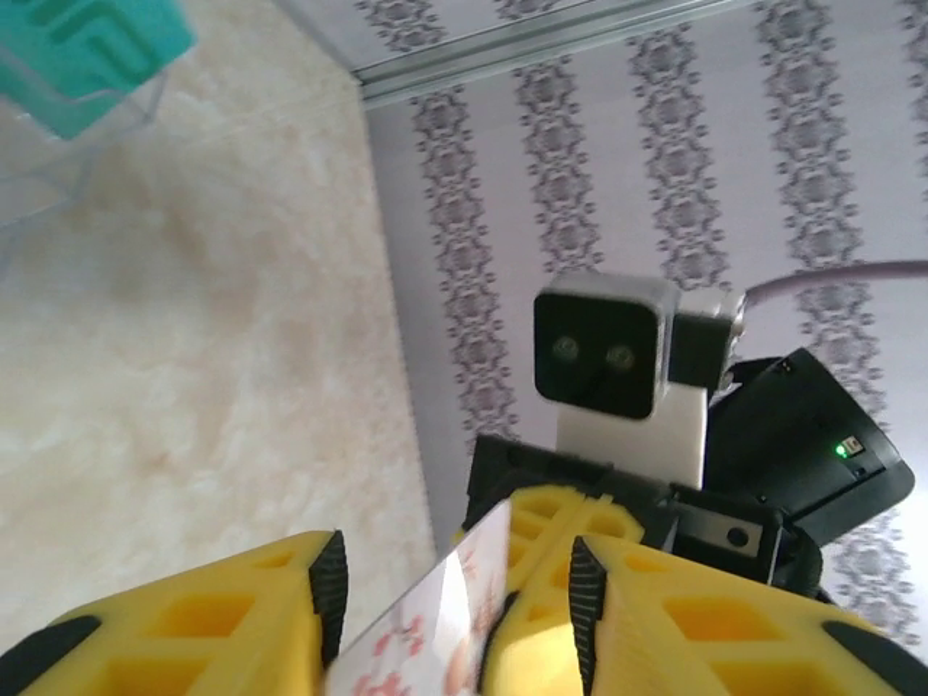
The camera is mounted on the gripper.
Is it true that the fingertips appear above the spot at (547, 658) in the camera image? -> yes
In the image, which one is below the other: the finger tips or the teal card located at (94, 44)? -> the finger tips
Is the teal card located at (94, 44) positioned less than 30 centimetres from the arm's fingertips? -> yes
